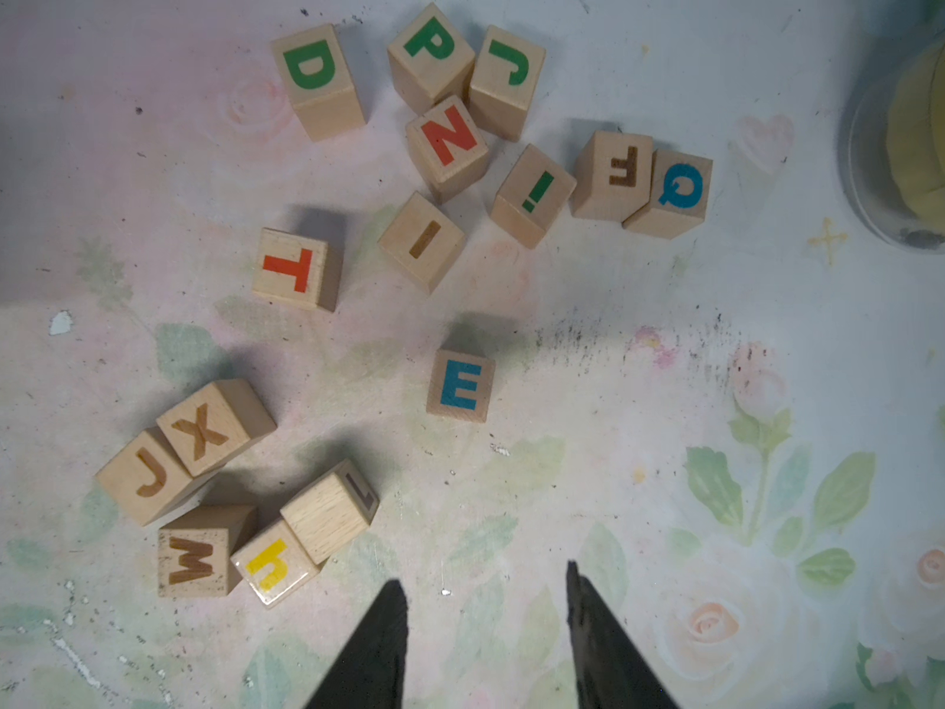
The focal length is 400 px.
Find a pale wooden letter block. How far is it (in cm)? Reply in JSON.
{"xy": [221, 419], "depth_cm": 17.8}
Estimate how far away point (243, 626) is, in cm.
21.0
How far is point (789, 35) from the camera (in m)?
0.234
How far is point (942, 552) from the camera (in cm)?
25.1
